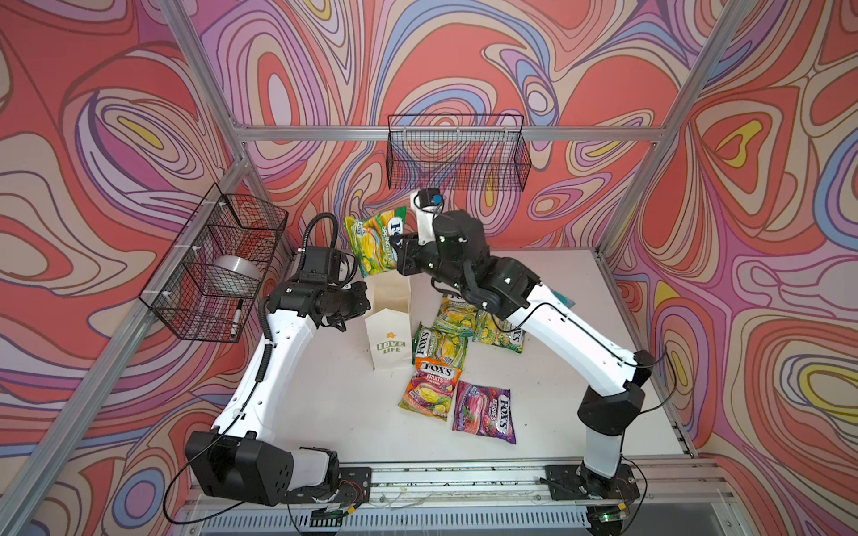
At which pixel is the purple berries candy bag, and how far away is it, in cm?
(482, 411), 82.7 cm
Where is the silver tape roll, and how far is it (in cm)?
(236, 264), 75.2 cm
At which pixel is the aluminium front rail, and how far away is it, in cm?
(385, 485), 75.8 cm
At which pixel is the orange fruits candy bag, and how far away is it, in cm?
(430, 389), 85.9 cm
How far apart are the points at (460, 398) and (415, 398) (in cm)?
11.7
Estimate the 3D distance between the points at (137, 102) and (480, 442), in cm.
102.4
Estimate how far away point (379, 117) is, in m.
0.91
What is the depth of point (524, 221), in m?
1.18
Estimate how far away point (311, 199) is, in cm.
110.5
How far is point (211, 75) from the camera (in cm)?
79.8
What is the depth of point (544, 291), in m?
0.48
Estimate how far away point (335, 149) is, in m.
0.98
